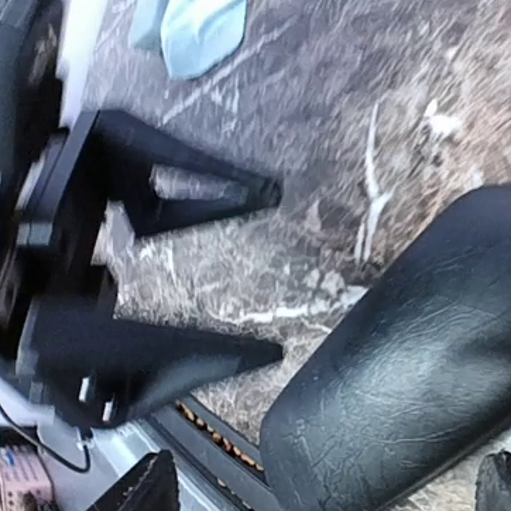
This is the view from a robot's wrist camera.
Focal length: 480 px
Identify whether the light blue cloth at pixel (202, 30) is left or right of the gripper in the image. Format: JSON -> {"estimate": "left"}
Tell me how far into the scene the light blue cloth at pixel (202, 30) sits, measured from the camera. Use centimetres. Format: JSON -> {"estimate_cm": 34.3}
